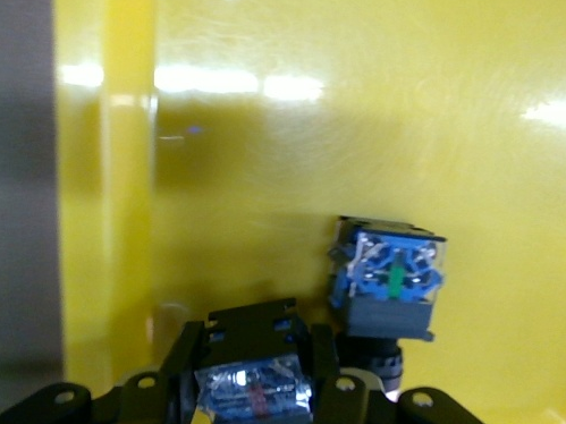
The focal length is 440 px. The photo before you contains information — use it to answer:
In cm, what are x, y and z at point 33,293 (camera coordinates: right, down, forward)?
(-9.3, 3.0, 16.4)

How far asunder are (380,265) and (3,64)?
14.7 cm

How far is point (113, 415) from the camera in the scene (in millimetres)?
112

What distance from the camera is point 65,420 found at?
105mm

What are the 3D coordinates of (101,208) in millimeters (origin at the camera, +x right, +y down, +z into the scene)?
(-65, -2, 159)

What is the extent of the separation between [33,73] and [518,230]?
8.14 inches

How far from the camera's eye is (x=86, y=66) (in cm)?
14.8

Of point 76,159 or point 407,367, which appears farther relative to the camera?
point 407,367

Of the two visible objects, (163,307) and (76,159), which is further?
(163,307)

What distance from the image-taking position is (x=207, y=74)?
0.520 ft

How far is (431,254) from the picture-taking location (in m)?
0.16

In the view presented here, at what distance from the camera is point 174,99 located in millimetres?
158

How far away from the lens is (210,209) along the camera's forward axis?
17.0cm

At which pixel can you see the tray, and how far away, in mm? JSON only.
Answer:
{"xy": [377, 121], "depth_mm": 174}

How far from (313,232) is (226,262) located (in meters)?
0.04

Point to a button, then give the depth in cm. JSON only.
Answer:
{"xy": [253, 387], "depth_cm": 13.1}

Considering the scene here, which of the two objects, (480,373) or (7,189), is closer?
(7,189)

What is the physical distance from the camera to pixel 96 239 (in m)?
0.16

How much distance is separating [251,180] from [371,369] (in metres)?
0.08
